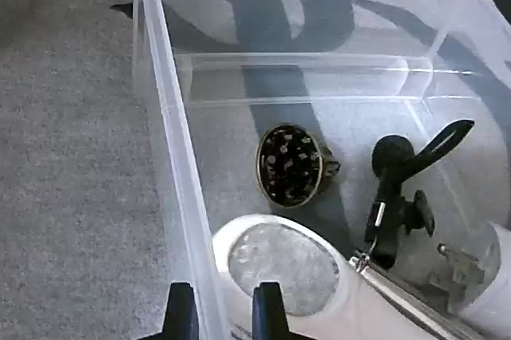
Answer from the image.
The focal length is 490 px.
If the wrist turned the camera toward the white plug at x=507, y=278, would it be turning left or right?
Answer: right
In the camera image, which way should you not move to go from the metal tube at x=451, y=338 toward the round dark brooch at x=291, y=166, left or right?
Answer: right
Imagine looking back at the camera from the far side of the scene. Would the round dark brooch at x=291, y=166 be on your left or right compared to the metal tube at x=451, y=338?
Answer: right
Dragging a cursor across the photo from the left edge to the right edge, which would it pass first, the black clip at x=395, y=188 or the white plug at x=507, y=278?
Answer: the black clip
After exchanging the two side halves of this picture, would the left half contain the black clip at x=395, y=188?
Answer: yes
